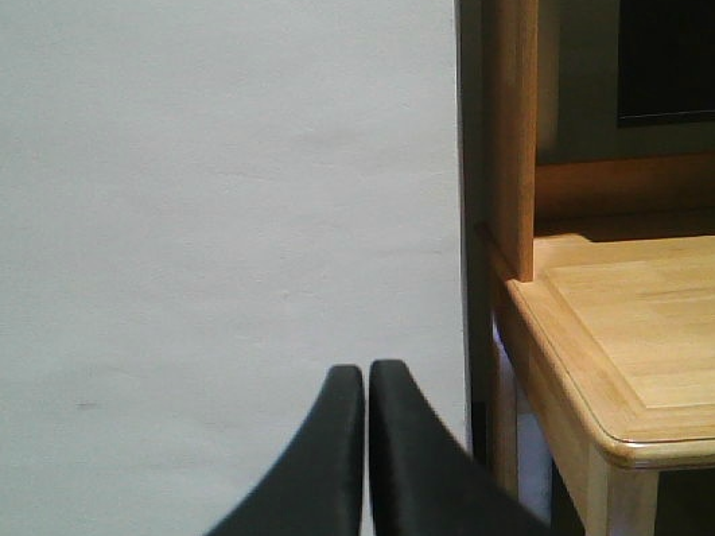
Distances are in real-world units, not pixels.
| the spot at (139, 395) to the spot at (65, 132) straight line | 32.9 cm |
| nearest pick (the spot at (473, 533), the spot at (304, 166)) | the spot at (473, 533) |
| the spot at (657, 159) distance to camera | 95.7 cm |
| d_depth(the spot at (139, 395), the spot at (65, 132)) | 12.0 cm |
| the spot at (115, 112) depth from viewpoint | 71.4 cm |
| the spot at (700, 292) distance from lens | 69.5 cm |
